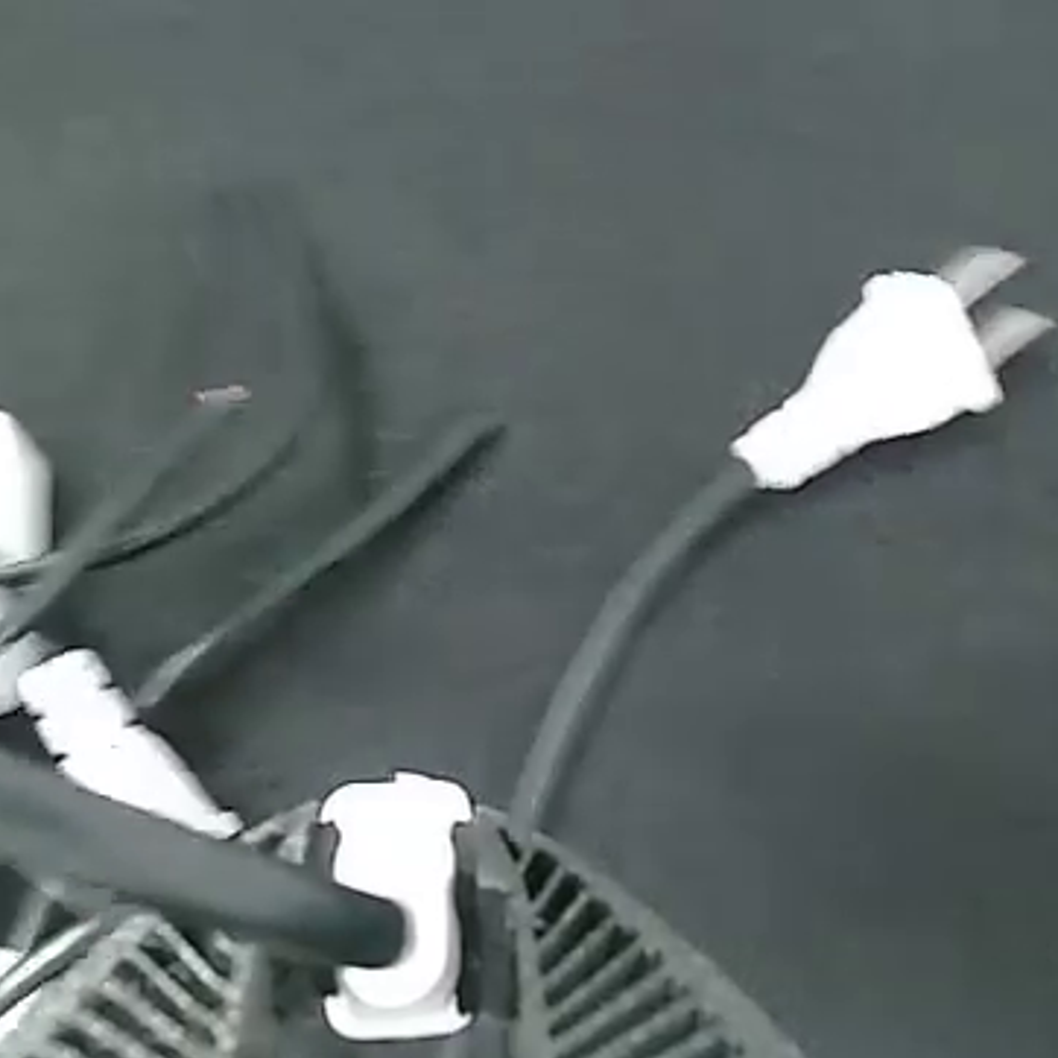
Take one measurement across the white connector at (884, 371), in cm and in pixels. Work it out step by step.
True span ~ 2.3 cm
Edges: (859, 308), (910, 432)
Span in pixels = sqrt((910 - 859)**2 + (432 - 308)**2) = 134 px
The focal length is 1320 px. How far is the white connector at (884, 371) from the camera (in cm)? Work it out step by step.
Depth = focal length * true span / span in pixels = 1320 * 2.3 / 134 = 22.7 cm
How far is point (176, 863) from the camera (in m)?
0.099
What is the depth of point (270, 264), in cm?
25.4
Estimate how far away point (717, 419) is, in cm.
23.8
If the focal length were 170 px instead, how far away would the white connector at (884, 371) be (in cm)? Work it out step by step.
Depth = focal length * true span / span in pixels = 170 * 2.3 / 134 = 2.9 cm
